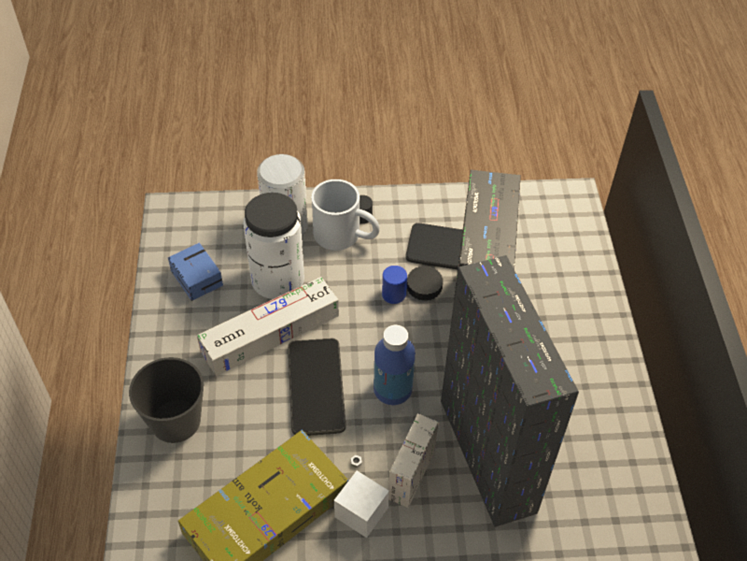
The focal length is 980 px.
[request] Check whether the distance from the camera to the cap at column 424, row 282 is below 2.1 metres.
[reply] Yep
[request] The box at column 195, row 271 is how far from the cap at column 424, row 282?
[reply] 0.32 metres
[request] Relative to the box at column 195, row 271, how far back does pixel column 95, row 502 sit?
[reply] 0.47 metres
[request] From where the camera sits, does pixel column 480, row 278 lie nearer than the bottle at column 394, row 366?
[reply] Yep
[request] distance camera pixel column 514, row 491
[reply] 1.10 metres
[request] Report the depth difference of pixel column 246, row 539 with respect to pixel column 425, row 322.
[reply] -0.24 metres
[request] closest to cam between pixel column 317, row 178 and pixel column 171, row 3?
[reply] Pixel column 317, row 178
